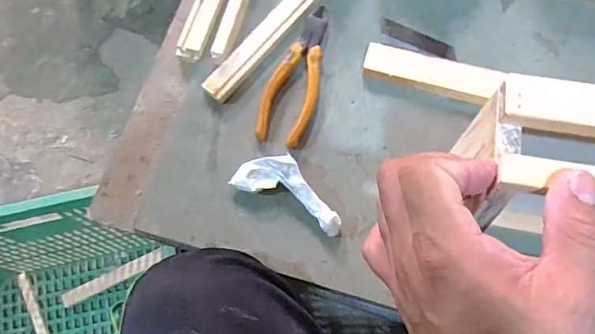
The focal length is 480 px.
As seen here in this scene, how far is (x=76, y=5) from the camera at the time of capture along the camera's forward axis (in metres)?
1.113

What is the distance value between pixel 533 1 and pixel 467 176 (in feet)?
1.221

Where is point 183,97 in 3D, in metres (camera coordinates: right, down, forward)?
(-0.114, -0.070, 0.482)

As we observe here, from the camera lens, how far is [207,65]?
48.1 cm

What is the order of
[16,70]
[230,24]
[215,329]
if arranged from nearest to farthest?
[215,329] < [230,24] < [16,70]

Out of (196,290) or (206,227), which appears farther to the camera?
(206,227)

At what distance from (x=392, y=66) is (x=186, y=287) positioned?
27.8 centimetres

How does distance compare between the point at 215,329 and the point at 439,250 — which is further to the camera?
the point at 215,329

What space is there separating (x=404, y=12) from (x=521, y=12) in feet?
0.399

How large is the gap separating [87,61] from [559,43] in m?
0.927

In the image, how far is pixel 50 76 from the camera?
1.048 meters

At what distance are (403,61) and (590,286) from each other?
31.2cm

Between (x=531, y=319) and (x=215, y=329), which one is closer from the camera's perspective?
(x=531, y=319)

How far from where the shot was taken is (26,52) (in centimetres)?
106.7

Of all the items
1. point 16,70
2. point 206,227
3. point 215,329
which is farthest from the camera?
point 16,70

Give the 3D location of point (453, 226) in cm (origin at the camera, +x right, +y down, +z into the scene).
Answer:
(6.7, 2.6, 20.8)

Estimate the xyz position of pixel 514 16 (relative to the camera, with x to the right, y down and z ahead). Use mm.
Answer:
(226, -157, 503)

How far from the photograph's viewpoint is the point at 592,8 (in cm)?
49.6

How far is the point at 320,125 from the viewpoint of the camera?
0.461 meters

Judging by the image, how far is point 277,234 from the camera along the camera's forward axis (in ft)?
1.405

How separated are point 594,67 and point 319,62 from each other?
0.273 metres

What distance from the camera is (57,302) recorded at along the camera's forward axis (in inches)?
33.87

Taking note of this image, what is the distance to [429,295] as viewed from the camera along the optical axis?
213 mm
